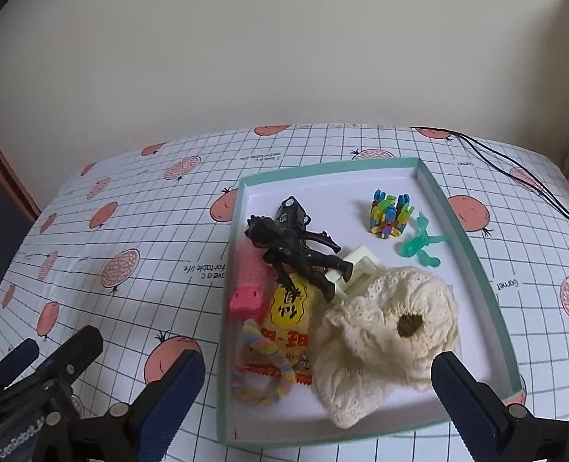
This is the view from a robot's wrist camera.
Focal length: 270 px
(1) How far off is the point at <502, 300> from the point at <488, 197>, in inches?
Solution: 6.2 inches
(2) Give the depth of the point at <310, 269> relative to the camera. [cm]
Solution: 21.3 centimeters
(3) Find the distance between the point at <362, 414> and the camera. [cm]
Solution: 13.4 centimeters
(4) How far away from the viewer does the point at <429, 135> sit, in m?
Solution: 0.402 meters
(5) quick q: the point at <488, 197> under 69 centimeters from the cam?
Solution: Yes
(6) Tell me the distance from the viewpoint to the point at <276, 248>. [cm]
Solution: 22.5 centimeters
